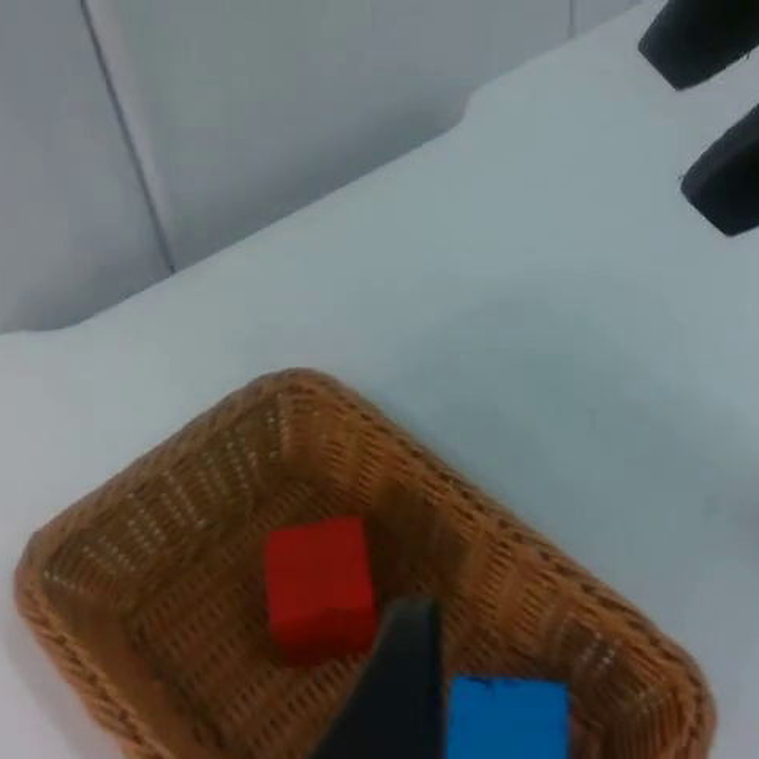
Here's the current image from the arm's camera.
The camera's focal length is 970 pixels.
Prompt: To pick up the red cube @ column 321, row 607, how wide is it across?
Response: About 4.8 cm.

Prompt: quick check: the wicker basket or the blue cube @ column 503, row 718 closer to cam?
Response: The blue cube.

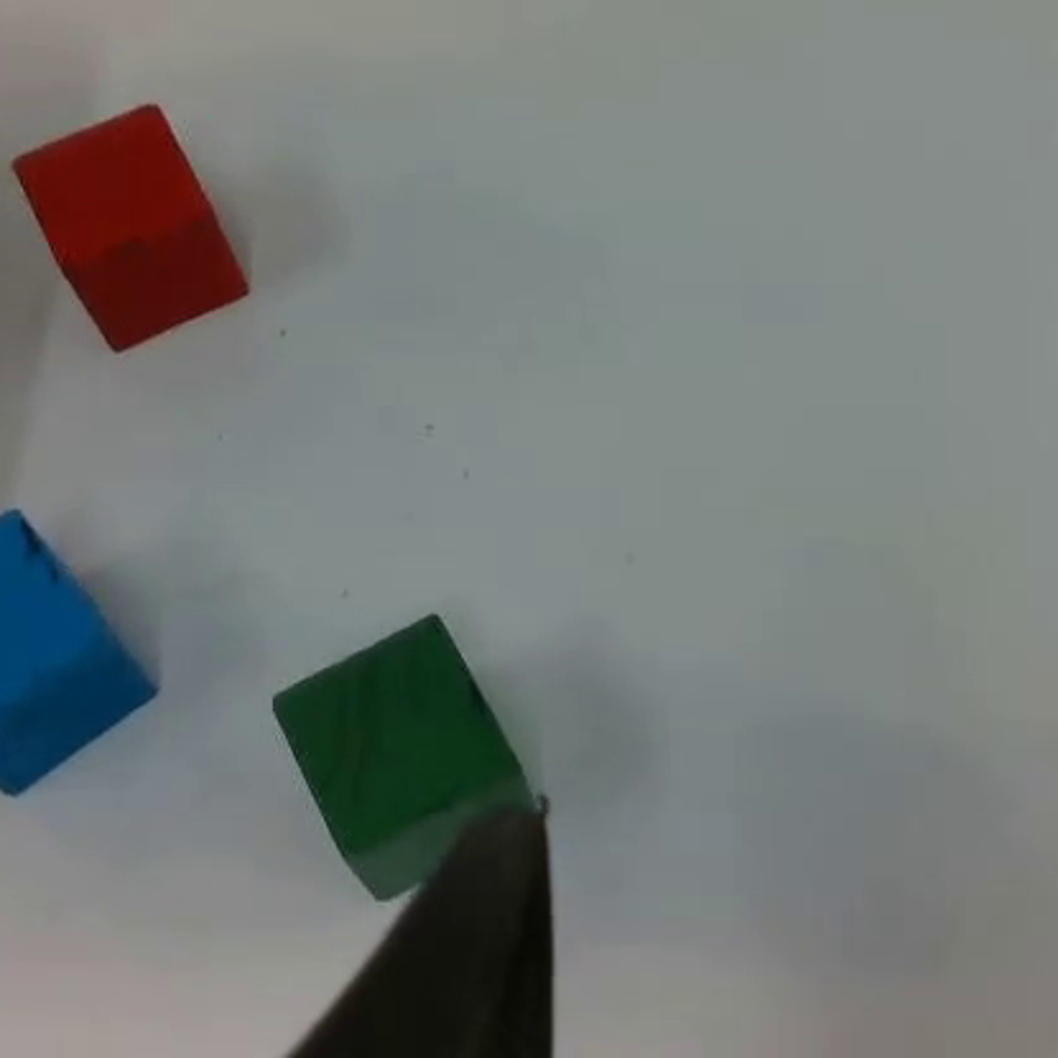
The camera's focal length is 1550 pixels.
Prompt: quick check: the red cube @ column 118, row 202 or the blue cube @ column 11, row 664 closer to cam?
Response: The blue cube.

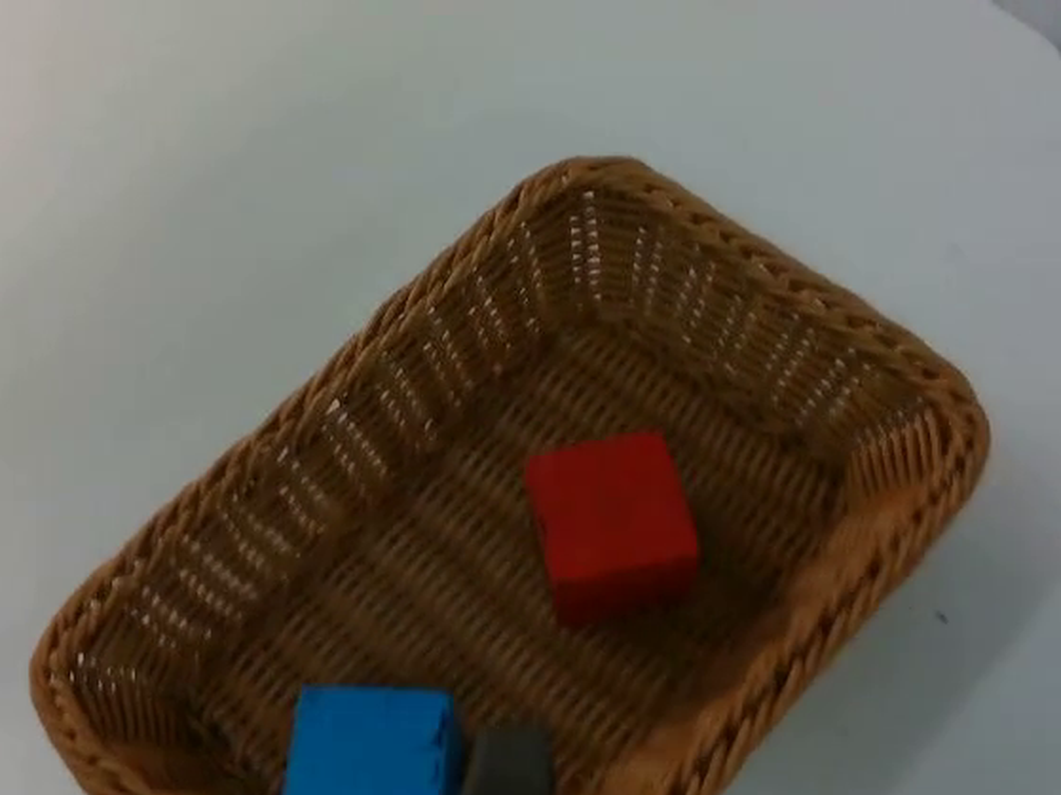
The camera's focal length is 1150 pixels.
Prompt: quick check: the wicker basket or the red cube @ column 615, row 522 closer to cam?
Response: The red cube.

